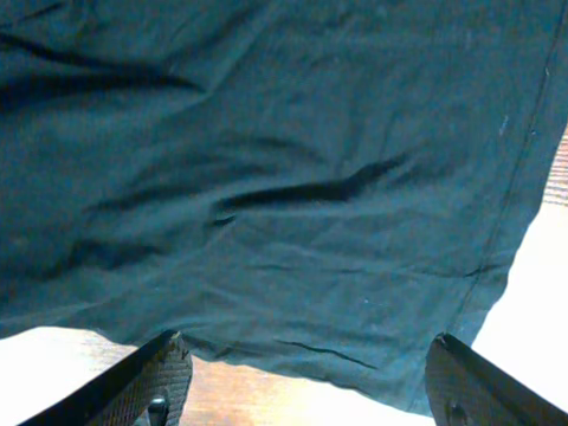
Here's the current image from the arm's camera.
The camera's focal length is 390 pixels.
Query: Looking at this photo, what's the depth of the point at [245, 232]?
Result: About 263 millimeters.
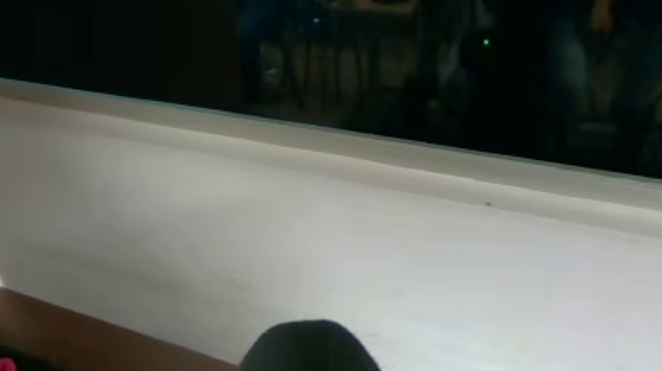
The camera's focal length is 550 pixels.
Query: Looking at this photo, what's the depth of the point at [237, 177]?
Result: About 620 millimeters.
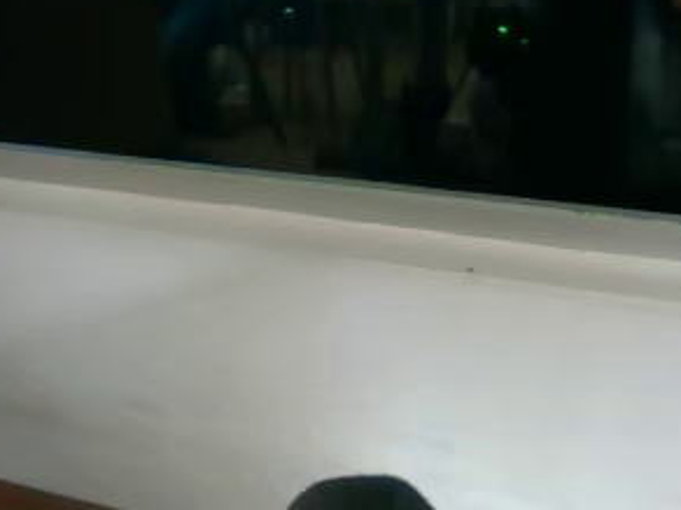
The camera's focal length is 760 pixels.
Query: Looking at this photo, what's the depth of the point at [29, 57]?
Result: About 891 millimeters.
